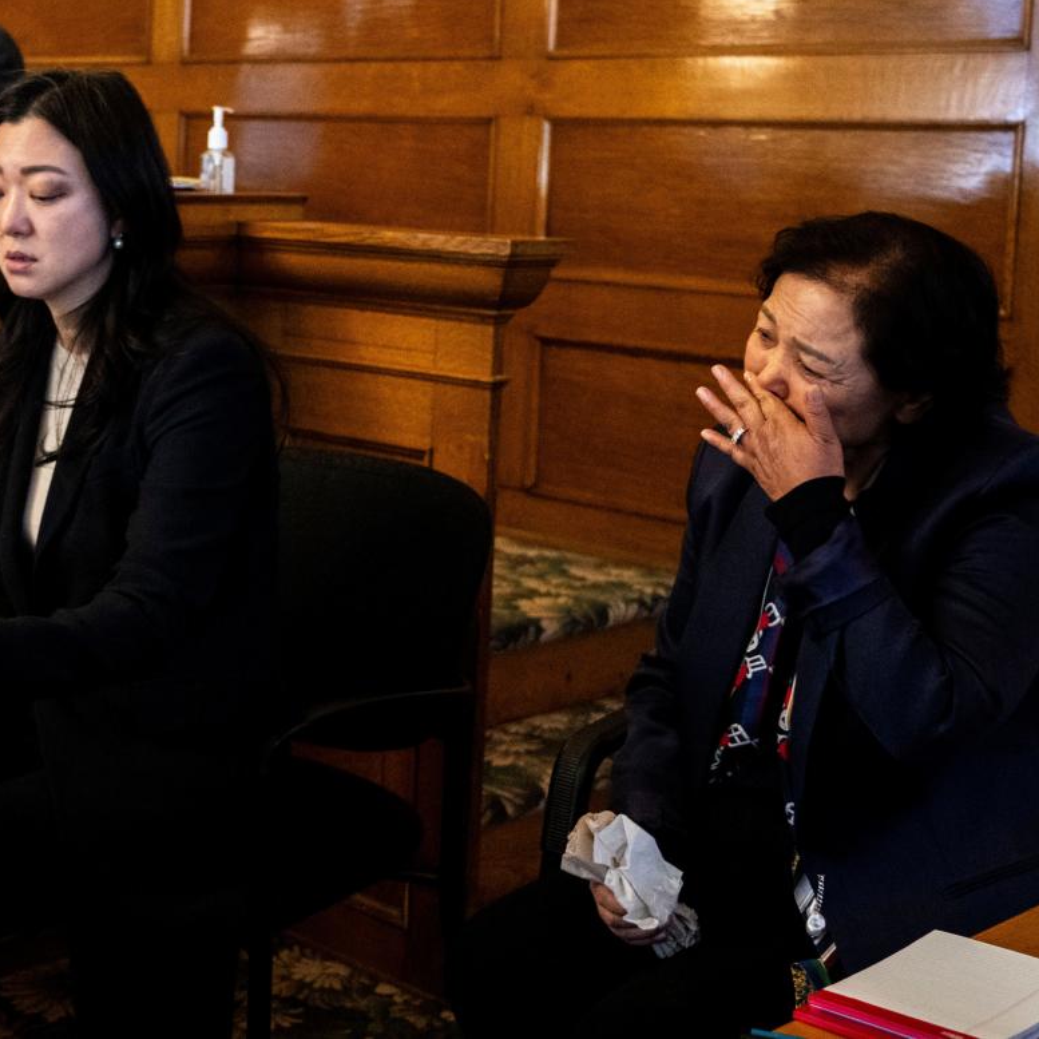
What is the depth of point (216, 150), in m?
3.732
